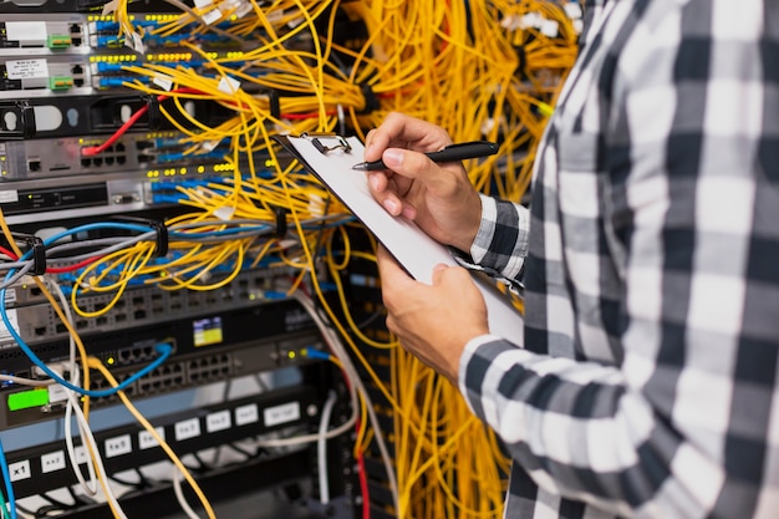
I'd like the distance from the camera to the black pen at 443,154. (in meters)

1.35 meters

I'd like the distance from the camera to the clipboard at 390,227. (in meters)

1.29 meters

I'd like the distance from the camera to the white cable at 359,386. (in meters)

1.67 meters

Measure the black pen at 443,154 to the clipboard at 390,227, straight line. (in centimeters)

11 centimeters

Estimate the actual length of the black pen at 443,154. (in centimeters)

14 centimeters

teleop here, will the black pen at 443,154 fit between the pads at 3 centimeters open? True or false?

true

